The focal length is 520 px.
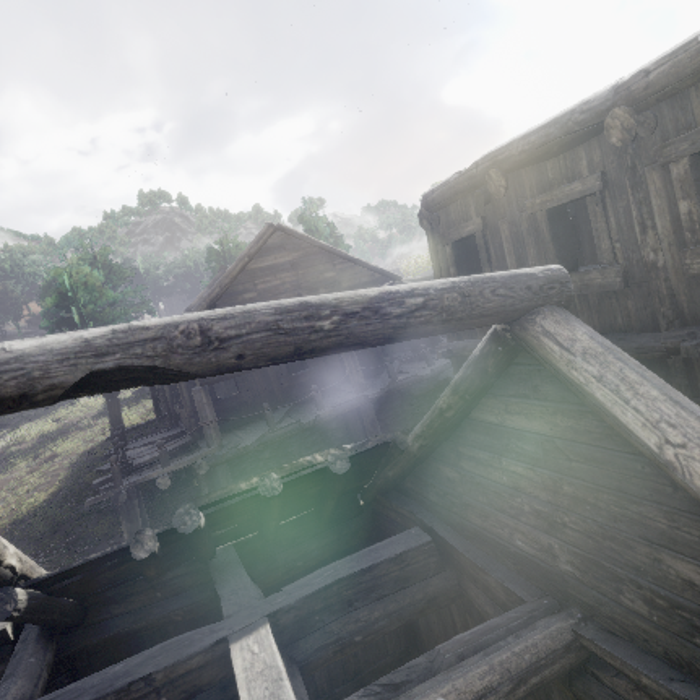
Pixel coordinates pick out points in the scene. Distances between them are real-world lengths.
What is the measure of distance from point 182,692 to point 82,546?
14.3 metres

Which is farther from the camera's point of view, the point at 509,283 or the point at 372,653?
the point at 372,653

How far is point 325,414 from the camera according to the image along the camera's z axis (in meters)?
15.3

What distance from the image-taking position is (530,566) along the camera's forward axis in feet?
16.0

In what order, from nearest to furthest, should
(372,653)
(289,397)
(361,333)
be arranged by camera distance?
1. (361,333)
2. (372,653)
3. (289,397)

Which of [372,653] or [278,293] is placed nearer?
[372,653]

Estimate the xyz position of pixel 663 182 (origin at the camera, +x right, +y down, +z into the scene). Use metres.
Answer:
(3.44, -1.83, 5.35)

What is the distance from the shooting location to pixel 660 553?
3446 mm

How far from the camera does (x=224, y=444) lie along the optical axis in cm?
1515

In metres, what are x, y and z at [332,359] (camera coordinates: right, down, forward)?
(-0.56, 0.28, 18.02)

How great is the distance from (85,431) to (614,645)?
30.2 meters

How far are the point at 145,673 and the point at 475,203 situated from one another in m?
7.38

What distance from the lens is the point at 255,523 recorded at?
7.61 m

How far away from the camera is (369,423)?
16.3 metres

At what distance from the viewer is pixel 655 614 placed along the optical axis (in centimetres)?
359

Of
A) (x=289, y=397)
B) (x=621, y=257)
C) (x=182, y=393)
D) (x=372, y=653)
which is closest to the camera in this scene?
(x=621, y=257)

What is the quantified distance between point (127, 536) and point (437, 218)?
10.8 m

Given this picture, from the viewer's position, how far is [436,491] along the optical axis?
648 centimetres

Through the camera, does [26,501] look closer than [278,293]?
No

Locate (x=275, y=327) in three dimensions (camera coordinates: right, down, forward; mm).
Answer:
(-502, -168, 3617)

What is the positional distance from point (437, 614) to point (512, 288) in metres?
5.78

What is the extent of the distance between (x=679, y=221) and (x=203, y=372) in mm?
5096

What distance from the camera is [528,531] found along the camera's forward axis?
4813 millimetres
